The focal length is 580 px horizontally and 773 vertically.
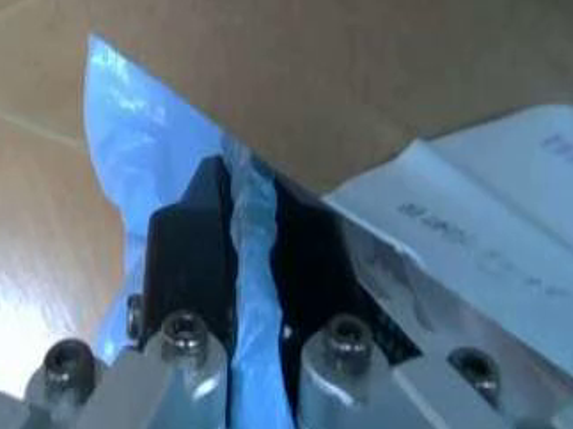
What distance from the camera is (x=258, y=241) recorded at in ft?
0.37

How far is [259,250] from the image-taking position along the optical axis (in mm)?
110

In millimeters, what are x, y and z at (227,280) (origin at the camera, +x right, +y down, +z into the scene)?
(-10, 9, 103)

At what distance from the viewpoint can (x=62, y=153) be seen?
0.37 metres

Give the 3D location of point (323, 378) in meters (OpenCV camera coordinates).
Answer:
(0.006, 0.019, 0.094)

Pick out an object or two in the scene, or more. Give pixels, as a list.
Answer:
- printed white wrapper (561,245)

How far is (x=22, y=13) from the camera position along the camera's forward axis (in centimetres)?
38.7

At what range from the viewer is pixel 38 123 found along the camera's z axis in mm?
372

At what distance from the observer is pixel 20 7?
388mm

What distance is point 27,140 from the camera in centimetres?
36.7

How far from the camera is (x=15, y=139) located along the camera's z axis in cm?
36.5

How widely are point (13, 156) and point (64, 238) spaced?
0.06m

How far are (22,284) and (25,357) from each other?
0.114ft

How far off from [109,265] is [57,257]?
0.03m
